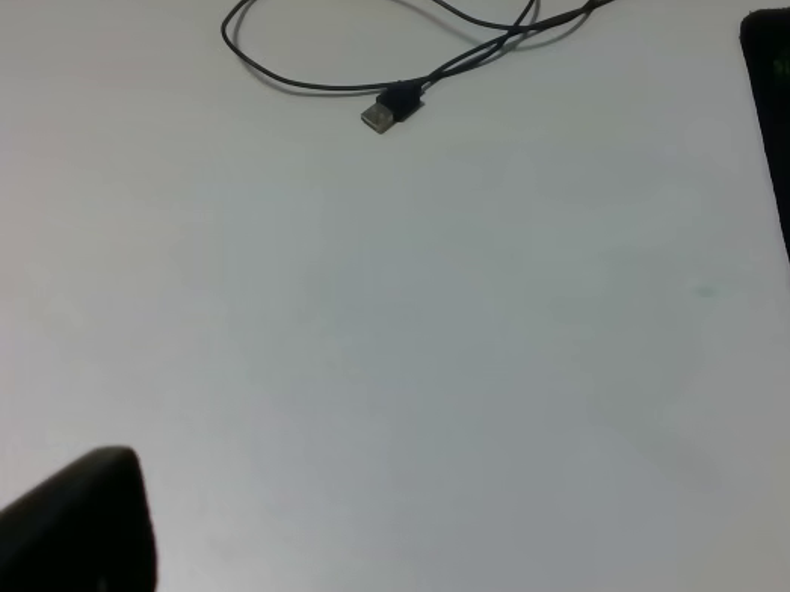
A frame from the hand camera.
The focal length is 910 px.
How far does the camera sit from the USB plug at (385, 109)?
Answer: 456 millimetres.
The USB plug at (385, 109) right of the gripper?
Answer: No.
